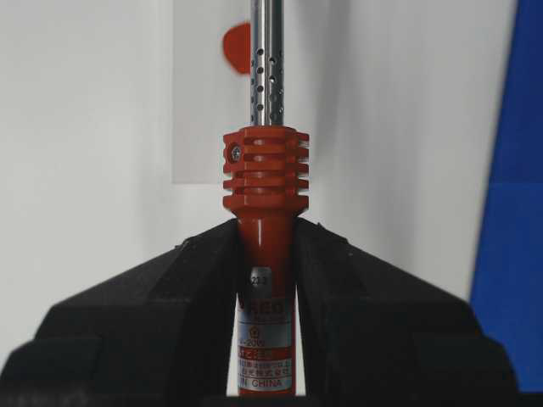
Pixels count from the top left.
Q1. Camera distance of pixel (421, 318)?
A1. 7.9 centimetres

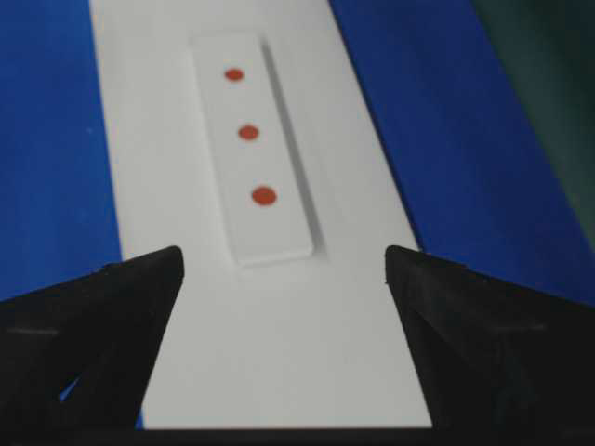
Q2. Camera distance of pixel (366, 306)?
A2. 45.3 centimetres

